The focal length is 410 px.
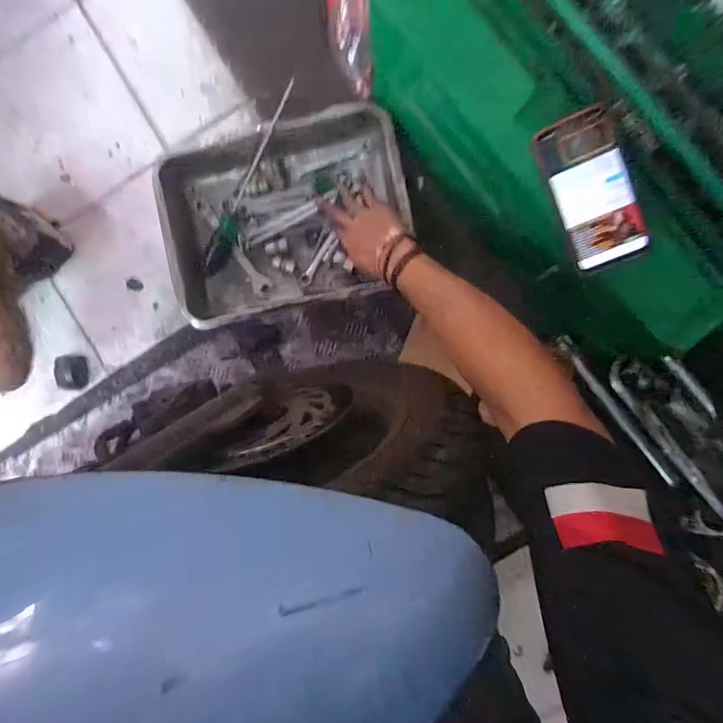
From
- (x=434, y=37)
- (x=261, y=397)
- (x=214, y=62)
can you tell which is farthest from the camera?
(x=214, y=62)

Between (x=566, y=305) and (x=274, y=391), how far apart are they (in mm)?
453

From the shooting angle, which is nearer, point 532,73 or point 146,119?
point 532,73

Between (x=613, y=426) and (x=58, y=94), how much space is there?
1.094 meters

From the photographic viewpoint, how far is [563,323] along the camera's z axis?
0.646 meters

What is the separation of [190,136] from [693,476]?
101.4 cm

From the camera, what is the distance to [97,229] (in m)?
0.719

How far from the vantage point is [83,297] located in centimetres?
72.5

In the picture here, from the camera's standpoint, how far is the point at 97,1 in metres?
0.686

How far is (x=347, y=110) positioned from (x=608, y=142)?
375 millimetres

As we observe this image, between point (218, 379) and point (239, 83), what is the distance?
0.503m

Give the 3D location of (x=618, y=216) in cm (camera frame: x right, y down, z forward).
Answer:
(28.1, -15.8, 45.0)

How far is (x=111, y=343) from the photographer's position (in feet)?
2.401

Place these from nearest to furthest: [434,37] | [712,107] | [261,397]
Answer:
[261,397]
[434,37]
[712,107]

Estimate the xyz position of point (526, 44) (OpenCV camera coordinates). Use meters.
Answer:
(0.183, -0.351, 0.456)

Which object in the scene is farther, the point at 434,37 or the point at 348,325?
the point at 348,325

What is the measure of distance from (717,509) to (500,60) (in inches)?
30.01

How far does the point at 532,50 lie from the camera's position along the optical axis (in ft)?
1.492

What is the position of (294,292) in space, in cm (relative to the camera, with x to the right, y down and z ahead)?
(-11.4, -11.8, 70.4)

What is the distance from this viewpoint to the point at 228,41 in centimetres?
69.2

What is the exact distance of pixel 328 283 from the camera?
0.695m

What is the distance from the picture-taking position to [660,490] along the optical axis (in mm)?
709

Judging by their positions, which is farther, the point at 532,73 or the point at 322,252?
the point at 322,252
